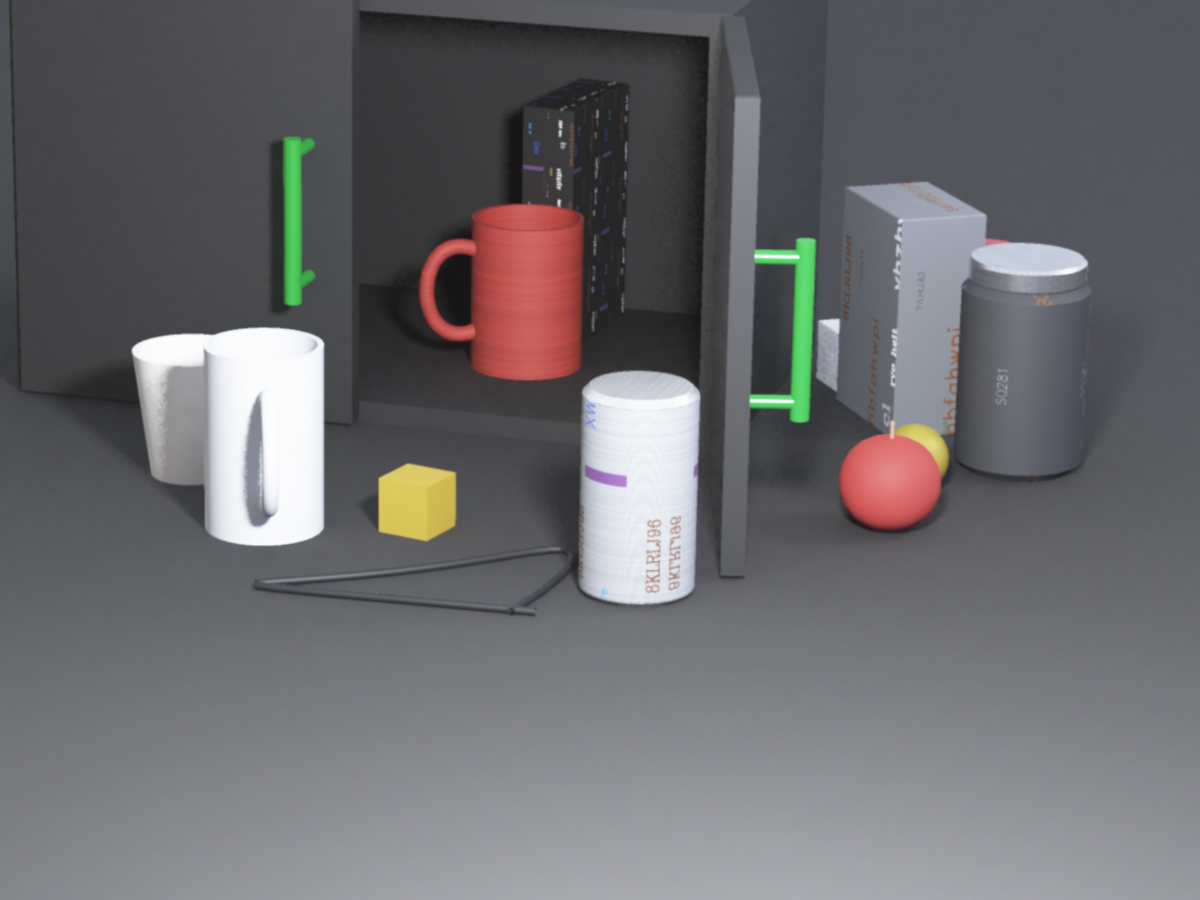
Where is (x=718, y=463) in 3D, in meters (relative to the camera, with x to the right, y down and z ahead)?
(0.070, 0.008, 2.275)

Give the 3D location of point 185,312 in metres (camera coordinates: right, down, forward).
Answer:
(-0.268, -0.089, 2.497)

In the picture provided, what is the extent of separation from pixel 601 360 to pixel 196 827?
2.615 feet

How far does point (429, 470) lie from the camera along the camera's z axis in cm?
230.0

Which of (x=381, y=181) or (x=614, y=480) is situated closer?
(x=614, y=480)

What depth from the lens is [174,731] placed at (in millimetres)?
1983

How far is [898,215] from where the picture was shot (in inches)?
96.68

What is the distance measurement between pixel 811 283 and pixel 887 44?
1.546 meters

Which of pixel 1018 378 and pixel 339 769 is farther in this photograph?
pixel 1018 378

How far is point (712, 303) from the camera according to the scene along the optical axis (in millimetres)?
2413

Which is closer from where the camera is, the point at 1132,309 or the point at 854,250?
the point at 854,250

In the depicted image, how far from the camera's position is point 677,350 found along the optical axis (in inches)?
103.39

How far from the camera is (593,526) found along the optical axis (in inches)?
85.38

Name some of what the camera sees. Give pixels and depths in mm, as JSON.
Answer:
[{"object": "mug", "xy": [517, 291], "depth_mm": 2534}]

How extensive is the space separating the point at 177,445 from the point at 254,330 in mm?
108

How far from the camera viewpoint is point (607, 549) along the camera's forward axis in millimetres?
2165

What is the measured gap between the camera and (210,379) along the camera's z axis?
7.387ft

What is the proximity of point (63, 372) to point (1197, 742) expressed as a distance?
2.868 feet
